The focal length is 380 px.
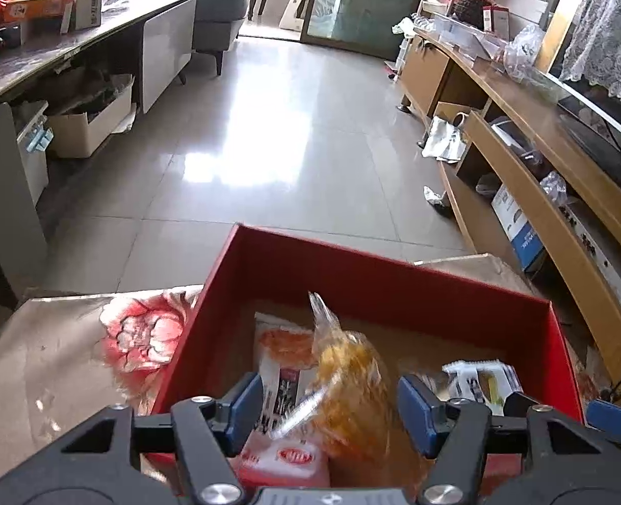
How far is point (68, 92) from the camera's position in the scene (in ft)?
2.07

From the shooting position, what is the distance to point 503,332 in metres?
0.29

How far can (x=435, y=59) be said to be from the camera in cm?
112.5

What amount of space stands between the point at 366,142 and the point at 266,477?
3.820ft

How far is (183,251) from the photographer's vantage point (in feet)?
2.31

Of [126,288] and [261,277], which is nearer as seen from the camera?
[261,277]

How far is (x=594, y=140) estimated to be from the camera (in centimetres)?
62.2

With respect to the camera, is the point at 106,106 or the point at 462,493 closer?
the point at 462,493

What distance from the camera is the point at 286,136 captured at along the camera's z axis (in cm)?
112.3

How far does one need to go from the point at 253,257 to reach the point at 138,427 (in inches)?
8.01

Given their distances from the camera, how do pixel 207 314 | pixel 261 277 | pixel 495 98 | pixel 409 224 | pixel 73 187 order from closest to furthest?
pixel 207 314 → pixel 261 277 → pixel 73 187 → pixel 495 98 → pixel 409 224

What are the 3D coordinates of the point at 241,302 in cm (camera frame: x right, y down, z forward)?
(-5.4, 3.9, 29.3)

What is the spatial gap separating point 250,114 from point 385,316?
42.23 inches

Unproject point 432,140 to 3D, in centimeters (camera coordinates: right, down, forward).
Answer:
(32.6, -31.0, 96.5)

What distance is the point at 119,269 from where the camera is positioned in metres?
0.64

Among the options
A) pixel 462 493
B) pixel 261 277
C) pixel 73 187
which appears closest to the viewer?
pixel 462 493

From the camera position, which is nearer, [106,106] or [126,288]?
[126,288]

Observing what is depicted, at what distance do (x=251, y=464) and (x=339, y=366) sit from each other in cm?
7.3

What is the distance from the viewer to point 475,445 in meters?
0.07

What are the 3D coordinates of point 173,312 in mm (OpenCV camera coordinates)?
(-108, 45, 282)

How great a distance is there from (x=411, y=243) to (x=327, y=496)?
0.82 meters

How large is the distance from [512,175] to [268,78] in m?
1.23

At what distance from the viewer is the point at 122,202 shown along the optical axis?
2.534 ft
